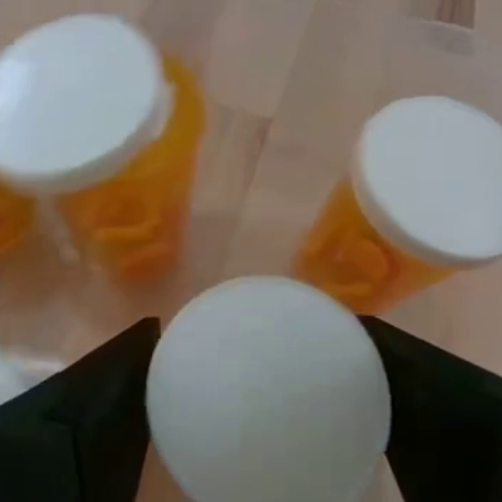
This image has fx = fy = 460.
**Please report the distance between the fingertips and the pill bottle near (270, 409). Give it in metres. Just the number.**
0.030

